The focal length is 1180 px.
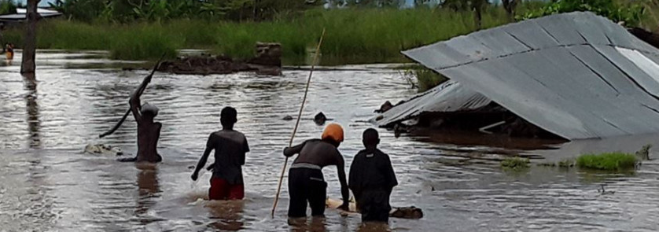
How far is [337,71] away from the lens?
32.5 m

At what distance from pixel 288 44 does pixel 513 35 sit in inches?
1037

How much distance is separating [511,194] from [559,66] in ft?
19.4

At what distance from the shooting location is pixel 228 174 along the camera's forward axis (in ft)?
31.3

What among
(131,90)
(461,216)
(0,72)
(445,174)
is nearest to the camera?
(461,216)

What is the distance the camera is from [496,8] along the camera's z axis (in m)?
43.9

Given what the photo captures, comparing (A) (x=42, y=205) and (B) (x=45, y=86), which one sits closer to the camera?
(A) (x=42, y=205)

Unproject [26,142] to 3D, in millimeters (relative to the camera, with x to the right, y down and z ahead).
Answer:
(-3793, 334, 14941)

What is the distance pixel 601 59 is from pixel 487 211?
24.4ft

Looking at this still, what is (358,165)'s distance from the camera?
27.8 feet

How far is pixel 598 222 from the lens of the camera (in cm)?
900

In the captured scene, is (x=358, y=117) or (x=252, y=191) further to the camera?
(x=358, y=117)

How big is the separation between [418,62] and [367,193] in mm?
7407

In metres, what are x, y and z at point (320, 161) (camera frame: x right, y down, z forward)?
(-0.07, 0.33, 8.57)

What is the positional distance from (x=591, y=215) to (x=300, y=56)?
107 ft

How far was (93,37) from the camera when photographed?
182 feet

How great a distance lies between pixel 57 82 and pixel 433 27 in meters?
12.4

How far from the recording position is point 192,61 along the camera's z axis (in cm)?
3354

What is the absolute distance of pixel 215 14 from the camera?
65441mm

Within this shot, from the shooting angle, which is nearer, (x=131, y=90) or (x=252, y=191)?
(x=252, y=191)

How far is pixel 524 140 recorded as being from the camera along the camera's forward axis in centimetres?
1505

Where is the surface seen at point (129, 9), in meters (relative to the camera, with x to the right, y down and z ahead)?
(-12.36, -6.57, 73.43)

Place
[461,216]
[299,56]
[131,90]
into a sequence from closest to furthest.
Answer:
1. [461,216]
2. [131,90]
3. [299,56]
